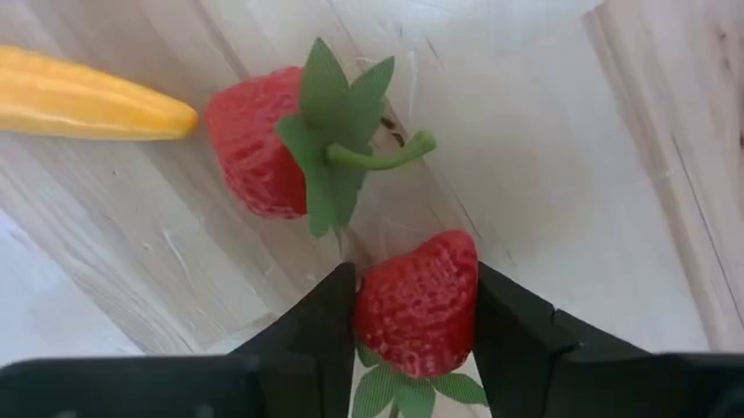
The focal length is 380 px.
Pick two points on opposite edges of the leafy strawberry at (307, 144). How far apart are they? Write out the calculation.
Actual span ≈ 3.8 cm
Opposite edges: (230, 186), (382, 104)
Apparent span = √((382 - 230)² + (186 - 104)²) = 173 px
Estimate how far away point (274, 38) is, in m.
0.089
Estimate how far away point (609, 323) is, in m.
0.117
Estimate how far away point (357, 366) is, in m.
0.114
